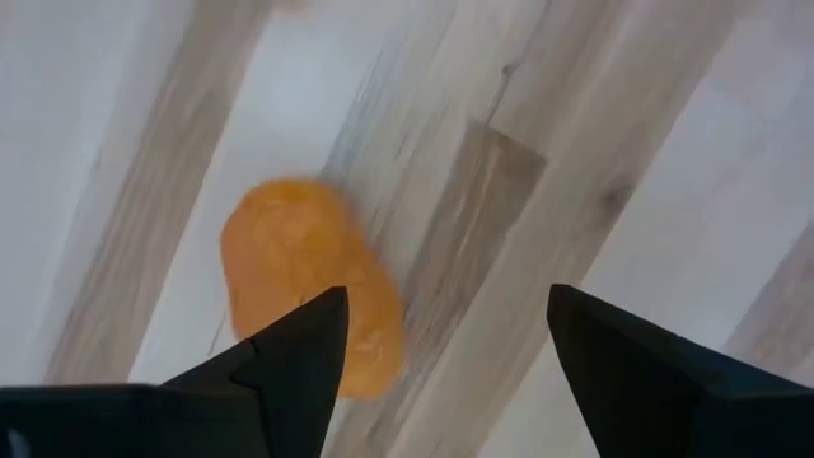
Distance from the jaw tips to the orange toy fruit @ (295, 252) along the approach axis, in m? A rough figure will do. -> 0.03
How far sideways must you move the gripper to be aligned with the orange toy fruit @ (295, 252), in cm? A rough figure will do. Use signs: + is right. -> -5
